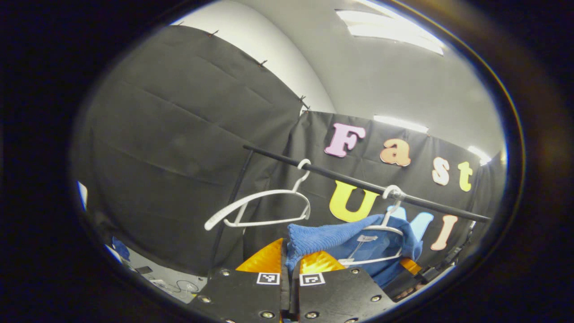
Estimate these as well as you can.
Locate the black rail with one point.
350,179

